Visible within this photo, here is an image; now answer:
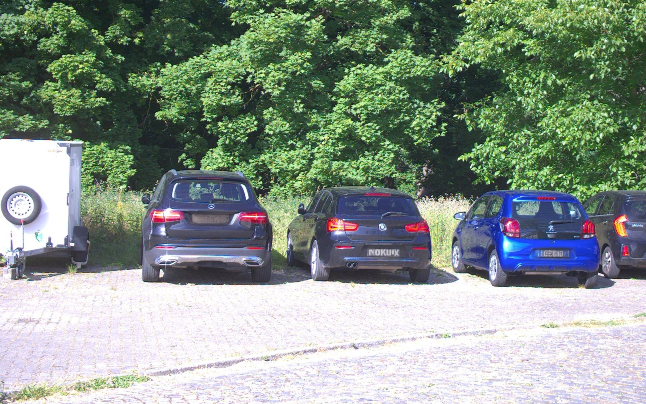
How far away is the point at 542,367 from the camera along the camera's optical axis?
32.7 ft

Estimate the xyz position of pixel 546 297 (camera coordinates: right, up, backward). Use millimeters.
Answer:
(3163, -1385, -16119)

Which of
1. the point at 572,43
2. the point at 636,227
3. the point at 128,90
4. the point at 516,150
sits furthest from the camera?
the point at 128,90

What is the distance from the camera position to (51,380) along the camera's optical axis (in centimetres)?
881

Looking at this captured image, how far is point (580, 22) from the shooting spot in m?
26.2

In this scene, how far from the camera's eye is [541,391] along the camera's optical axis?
341 inches

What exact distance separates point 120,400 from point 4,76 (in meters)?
24.6

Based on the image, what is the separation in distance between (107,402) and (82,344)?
2702 mm

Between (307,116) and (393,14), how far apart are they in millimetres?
6067

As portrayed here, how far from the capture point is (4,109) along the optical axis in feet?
90.5

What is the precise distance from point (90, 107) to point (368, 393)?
21131 millimetres

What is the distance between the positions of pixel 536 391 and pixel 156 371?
3.05m

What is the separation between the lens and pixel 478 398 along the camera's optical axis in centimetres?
827

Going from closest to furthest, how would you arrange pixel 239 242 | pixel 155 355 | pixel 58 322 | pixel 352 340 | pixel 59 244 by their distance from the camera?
pixel 155 355 → pixel 352 340 → pixel 58 322 → pixel 239 242 → pixel 59 244

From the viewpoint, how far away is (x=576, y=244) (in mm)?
17159

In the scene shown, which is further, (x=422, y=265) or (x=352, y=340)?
(x=422, y=265)

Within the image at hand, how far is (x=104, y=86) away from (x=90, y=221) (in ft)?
42.1

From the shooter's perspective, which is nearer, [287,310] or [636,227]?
[287,310]

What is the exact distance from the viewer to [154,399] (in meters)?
8.37

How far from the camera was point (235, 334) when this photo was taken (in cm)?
1173

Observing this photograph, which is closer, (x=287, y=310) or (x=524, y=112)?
(x=287, y=310)

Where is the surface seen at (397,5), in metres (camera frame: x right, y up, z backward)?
(1.97, 4.93, -29.72)

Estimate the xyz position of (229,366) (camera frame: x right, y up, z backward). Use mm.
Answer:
(-768, -1411, -9743)
